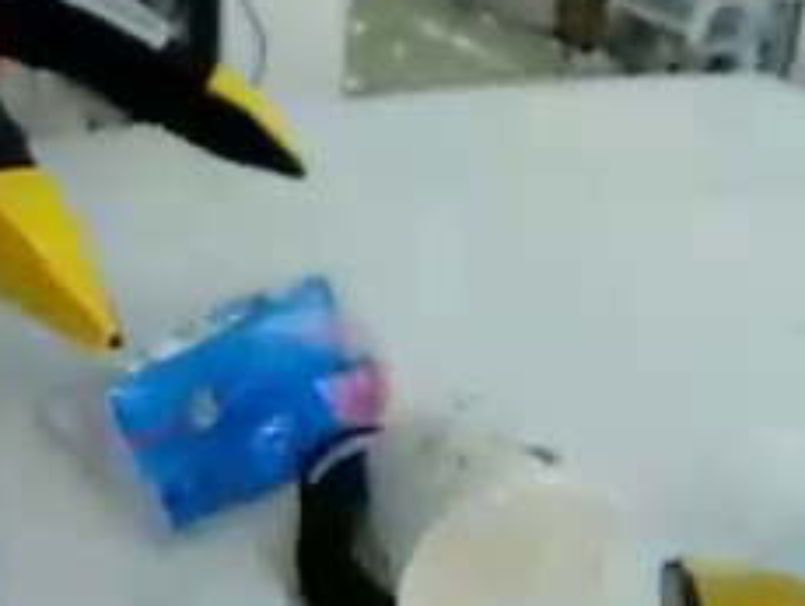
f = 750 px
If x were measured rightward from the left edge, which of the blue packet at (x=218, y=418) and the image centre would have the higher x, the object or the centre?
The centre
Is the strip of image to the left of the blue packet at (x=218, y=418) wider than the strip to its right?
No
